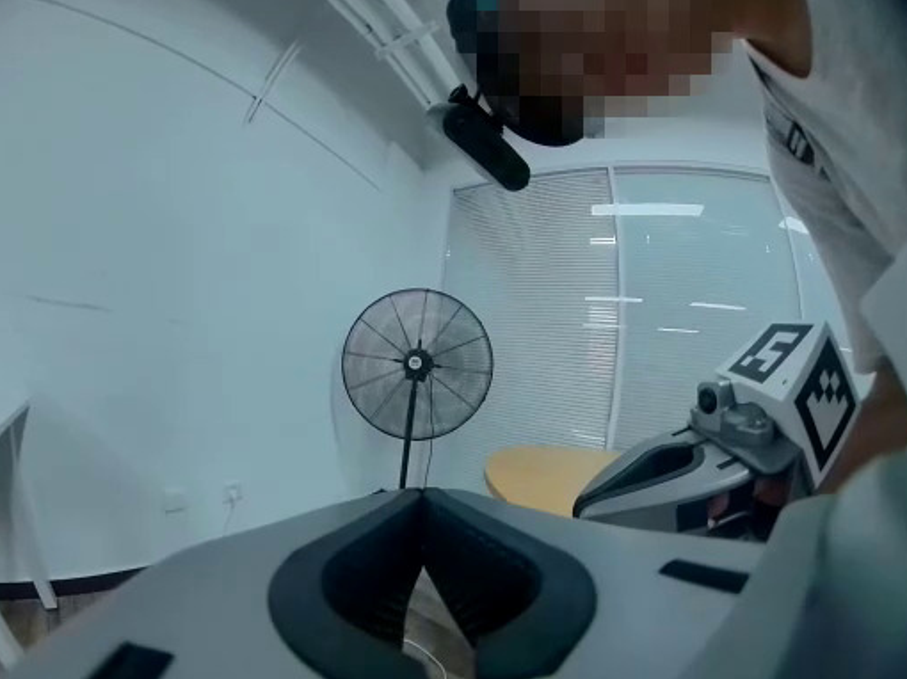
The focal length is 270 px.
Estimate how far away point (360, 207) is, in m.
1.538
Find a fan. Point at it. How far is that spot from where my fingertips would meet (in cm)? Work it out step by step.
Where the fingertips would meet: at (442, 485), depth ~ 11.0 cm
Fan: at (418, 352), depth ~ 143.8 cm
Forward = object depth - fingertip depth = 143.8 - 11.0 = 132.8 cm
Right of the fingertips ~ -3.4 cm
Down from the fingertips ~ -10.5 cm
Straight-line distance = sqrt(forward**2 + right**2 + down**2) = sqrt(132.8**2 + (-3.4)**2 + (-10.5)**2) = 133.3 cm
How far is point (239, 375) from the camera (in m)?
1.048
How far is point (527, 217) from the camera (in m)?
1.591
